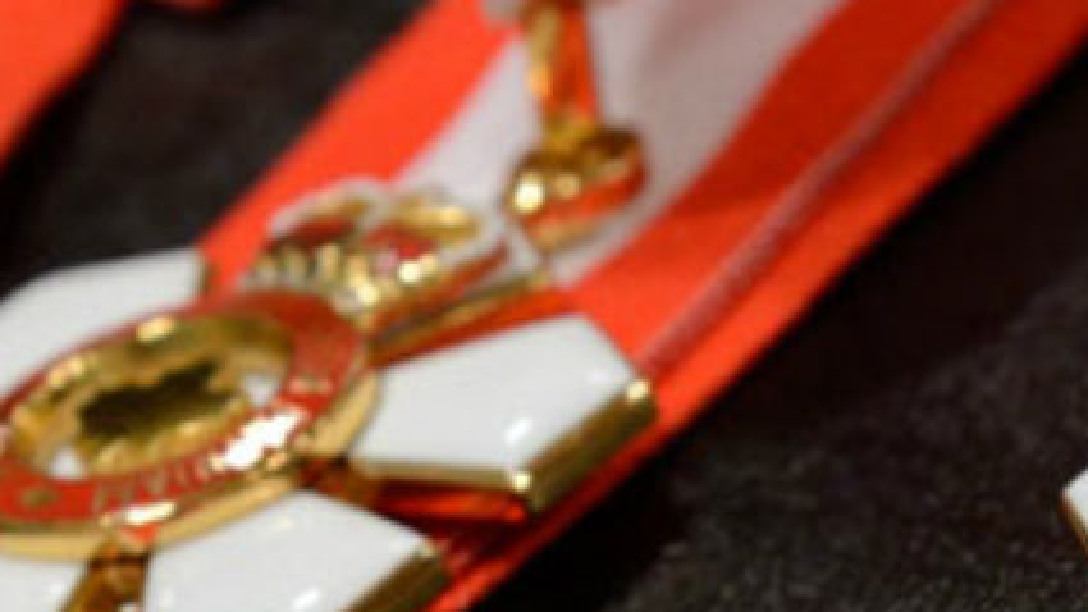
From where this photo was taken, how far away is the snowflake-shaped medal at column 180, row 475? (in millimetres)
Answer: 358 millimetres
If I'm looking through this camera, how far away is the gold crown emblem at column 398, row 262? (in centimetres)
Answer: 37.1 centimetres
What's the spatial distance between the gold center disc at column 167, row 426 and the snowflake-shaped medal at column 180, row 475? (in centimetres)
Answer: 0.9 centimetres
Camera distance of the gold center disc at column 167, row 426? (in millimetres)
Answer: 367 millimetres
